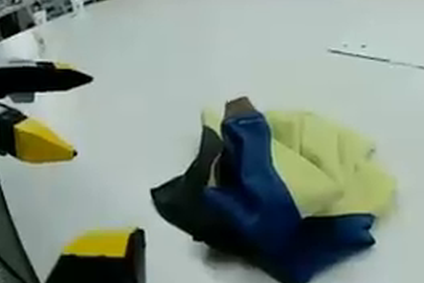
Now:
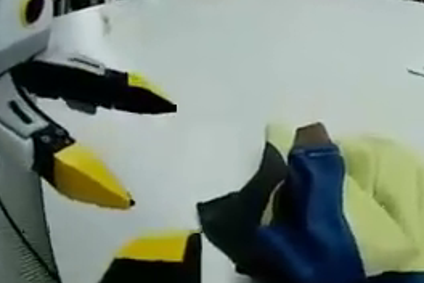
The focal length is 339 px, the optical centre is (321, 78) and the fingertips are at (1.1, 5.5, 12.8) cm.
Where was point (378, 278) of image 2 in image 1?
[313, 220]
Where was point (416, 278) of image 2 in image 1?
[351, 220]
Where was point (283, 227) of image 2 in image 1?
[223, 187]
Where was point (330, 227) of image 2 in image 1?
[262, 179]
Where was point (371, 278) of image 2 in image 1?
[307, 219]
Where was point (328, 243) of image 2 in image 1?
[263, 193]
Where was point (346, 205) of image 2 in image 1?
[275, 160]
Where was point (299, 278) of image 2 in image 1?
[244, 229]
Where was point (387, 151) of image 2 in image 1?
[310, 120]
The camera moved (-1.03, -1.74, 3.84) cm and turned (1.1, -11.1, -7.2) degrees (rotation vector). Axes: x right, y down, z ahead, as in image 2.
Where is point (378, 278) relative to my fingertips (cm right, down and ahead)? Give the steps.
In image 1: (313, 220)
Lens distortion: too large to triangulate
Depth by eye: about 18.0 cm
Right of the camera: about 3.5 cm
Down from the camera: about 12.3 cm
Offset = (right, down, depth) - fingertips = (3.5, 12.3, 18.0) - (1.1, 5.5, 12.8) = (2.4, 6.8, 5.2) cm
Between the fingers? no
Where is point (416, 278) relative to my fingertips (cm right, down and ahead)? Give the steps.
In image 1: (351, 220)
Lens distortion: too large to triangulate
Depth by eye: about 18.8 cm
Right of the camera: about 6.2 cm
Down from the camera: about 13.1 cm
Offset = (right, down, depth) - fingertips = (6.2, 13.1, 18.8) - (1.1, 5.5, 12.8) = (5.1, 7.6, 6.0) cm
Between the fingers? no
